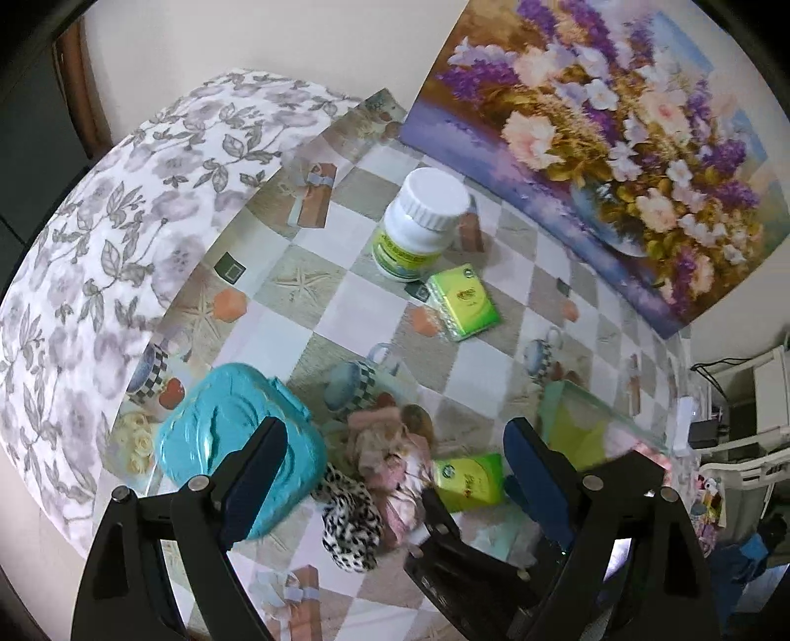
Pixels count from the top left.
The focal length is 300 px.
If the image were flipped horizontally, which would be further left, the flower painting or the white bottle near (420, 221)? the flower painting
Suppose the robot wants the flower painting to leave its view as fast as possible. Should it rotate the camera left or right? left
